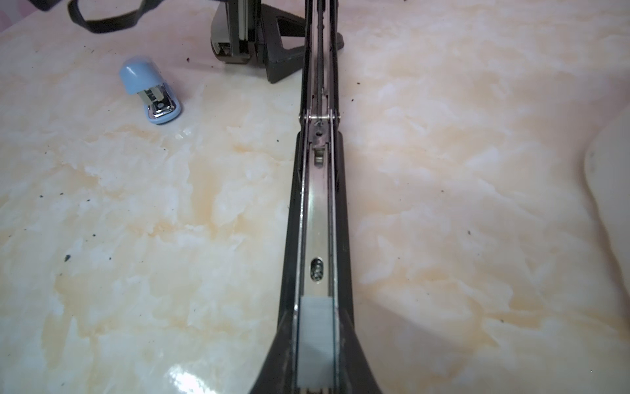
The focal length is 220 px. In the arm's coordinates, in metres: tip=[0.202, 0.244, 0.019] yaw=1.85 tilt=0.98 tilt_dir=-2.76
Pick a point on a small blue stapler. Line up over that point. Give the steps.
Small blue stapler: at (141, 77)
Going straight down, the gripper lands at: (310, 323)
Offset right in the image ≈ -0.124 m
Offset up in the image ≈ 0.151 m
Image right, in the arm's axes = (cos(yaw), sin(yaw)) = (cos(1.85), sin(1.85)) = (-0.276, 0.961)
Image up, in the arm's axes = (-sin(yaw), cos(yaw)) = (-0.961, -0.276)
Move = offset right · image right + offset up · image up = -0.124 · (-0.276, 0.961) + 0.151 · (-0.961, -0.276) = (-0.111, -0.161) m
Goal = tip + move = (0.202, 0.244) + (-0.111, -0.161) = (0.091, 0.083) m
Length of the move = √((-0.111)² + (-0.161)²) = 0.196 m
Lined up before moving (within 0.02 m)? 0.196 ≥ 0.02, so no
